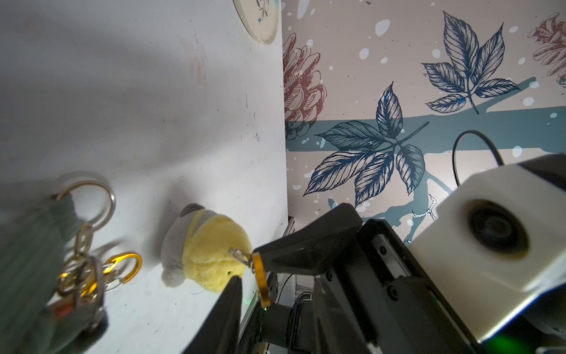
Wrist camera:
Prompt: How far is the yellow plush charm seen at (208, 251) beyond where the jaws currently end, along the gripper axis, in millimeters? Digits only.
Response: 41

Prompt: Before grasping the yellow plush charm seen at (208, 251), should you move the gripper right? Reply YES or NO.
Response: NO

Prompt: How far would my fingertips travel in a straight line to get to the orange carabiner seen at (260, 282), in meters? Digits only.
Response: 0.010

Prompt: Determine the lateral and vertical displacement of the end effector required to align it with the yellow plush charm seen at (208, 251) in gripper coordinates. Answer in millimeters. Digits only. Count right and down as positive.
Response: [-51, 22]

